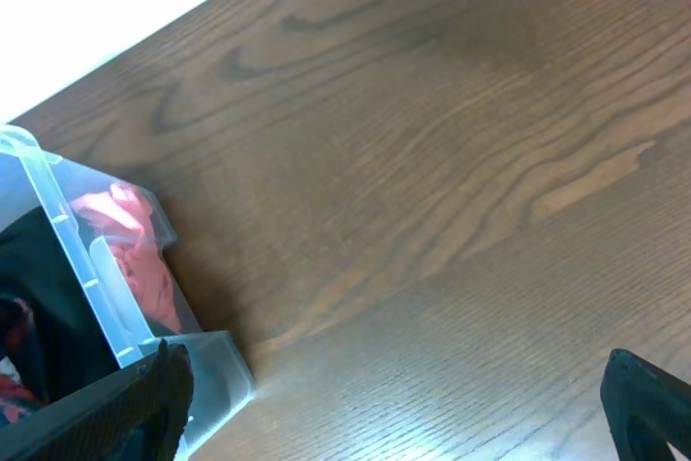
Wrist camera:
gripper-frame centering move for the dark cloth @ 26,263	left: 11.4 inches and down: 3.4 inches
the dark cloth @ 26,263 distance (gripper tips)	14.4 inches
